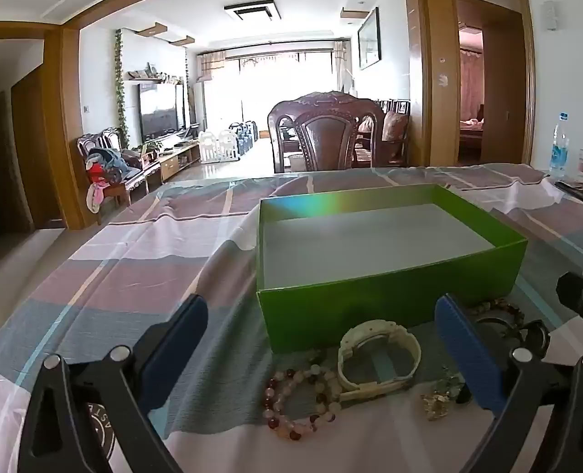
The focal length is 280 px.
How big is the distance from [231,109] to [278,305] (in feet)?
19.111

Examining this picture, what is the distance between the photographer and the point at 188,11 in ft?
9.362

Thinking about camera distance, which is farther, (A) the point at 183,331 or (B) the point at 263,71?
(B) the point at 263,71

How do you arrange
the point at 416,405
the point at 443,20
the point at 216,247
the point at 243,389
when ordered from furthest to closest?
the point at 443,20
the point at 216,247
the point at 243,389
the point at 416,405

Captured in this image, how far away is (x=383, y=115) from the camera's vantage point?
95.2cm

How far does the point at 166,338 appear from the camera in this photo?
0.265ft

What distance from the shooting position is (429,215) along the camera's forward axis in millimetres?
407

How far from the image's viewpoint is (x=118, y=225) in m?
0.532

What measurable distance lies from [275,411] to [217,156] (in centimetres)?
489.8

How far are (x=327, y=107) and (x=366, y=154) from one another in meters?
1.894

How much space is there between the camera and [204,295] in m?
0.308

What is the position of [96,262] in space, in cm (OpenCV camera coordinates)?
(-33.6, 5.1, 39.7)

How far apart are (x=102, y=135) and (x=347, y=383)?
12.246 feet

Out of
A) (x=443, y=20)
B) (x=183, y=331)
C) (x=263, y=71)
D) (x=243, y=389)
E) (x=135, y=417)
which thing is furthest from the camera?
(x=263, y=71)

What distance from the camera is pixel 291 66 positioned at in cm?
486.1

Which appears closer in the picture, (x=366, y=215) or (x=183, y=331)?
(x=183, y=331)

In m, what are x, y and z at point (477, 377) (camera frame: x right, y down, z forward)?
(0.053, 0.043, 0.062)

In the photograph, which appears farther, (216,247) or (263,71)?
(263,71)

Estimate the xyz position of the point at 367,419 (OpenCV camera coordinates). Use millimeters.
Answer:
(50, 134, 166)

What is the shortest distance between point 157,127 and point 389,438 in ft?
15.916

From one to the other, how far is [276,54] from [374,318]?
5.857 meters

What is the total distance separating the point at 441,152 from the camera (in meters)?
2.020

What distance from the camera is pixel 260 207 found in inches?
13.86
